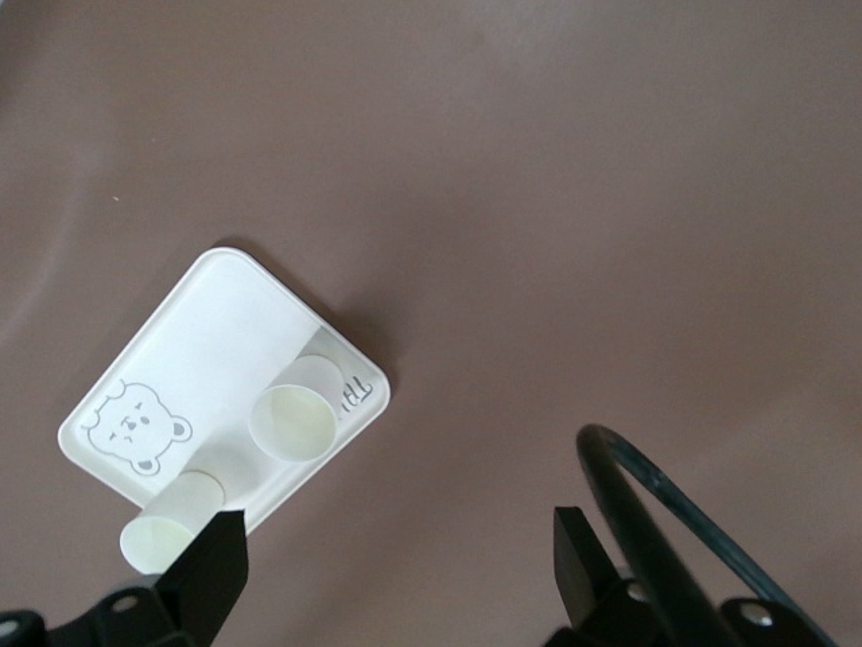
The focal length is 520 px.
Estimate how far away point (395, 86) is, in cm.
41.3
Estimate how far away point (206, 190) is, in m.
0.448
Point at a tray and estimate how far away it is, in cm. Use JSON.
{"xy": [217, 339], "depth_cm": 49.6}
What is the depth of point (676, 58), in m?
0.399
